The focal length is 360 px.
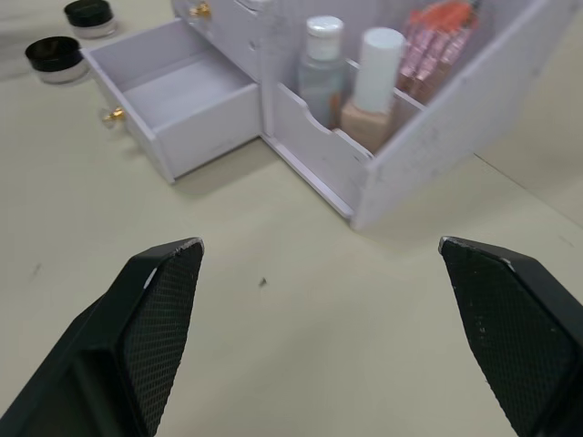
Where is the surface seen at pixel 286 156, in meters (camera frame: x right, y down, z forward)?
(-0.003, -0.048, 0.302)

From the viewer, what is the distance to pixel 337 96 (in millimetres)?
252

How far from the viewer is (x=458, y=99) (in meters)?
0.224

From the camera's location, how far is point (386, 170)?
22.9 centimetres

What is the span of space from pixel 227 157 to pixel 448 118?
18.0 centimetres

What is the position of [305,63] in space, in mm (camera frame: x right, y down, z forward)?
(10, -104, 248)

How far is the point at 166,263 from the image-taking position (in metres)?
0.074

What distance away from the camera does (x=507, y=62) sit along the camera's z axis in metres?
0.231

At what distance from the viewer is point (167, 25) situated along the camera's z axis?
345 mm

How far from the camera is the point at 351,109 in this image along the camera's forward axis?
0.779 ft

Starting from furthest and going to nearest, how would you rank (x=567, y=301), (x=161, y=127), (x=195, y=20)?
1. (x=195, y=20)
2. (x=161, y=127)
3. (x=567, y=301)

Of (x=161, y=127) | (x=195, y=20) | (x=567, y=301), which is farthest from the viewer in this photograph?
(x=195, y=20)

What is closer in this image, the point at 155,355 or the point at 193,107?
the point at 155,355

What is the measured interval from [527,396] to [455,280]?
3.3 cm

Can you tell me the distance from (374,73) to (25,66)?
1.349ft

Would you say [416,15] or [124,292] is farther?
[416,15]

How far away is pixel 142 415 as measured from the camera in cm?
6.4

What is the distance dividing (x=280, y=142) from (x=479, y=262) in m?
0.244

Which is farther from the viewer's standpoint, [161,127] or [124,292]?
[161,127]

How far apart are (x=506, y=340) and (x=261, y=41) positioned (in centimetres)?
23.4

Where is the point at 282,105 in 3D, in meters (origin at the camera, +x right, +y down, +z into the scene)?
(-0.006, -0.083, 0.275)

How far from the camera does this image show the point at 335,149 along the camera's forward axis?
240mm

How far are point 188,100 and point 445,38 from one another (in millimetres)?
234
